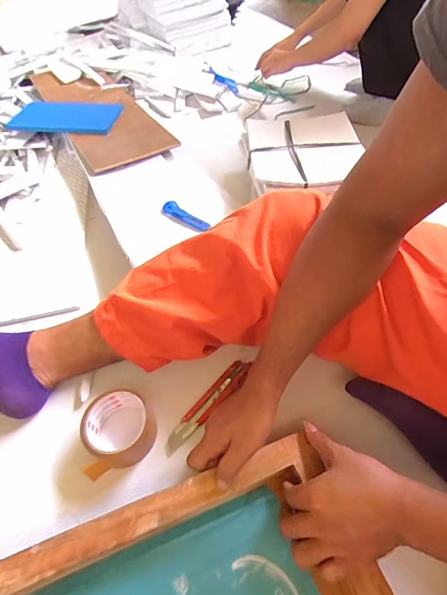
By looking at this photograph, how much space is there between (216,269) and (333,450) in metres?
0.260

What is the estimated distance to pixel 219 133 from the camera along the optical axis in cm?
99.4

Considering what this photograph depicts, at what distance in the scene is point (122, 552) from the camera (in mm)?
413

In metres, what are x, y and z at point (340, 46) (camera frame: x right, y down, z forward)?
(0.250, -0.540, 0.759)

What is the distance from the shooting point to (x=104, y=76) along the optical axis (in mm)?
1126

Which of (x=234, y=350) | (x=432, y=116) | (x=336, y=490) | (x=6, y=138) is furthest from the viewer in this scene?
(x=6, y=138)

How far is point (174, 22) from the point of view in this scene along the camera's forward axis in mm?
1224

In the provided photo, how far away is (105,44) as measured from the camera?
4.018 ft

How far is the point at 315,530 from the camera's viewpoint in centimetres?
36.0

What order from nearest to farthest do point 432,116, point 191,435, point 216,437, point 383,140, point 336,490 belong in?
point 432,116 < point 383,140 < point 336,490 < point 216,437 < point 191,435

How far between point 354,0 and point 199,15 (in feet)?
2.413

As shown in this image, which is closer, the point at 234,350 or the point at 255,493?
the point at 255,493

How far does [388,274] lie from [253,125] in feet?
1.870

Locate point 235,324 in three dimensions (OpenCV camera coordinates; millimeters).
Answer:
(17, 38, 489)

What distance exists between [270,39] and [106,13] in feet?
2.888

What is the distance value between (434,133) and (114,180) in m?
0.706

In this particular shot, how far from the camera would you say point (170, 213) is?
0.708 metres

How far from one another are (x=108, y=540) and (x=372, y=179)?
468 mm

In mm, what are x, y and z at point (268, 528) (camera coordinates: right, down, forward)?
(54, 277, 423)

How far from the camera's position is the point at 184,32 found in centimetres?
125.7

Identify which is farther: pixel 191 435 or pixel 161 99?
pixel 161 99

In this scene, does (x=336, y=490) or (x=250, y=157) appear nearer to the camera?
(x=336, y=490)

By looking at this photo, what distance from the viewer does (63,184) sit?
0.855m
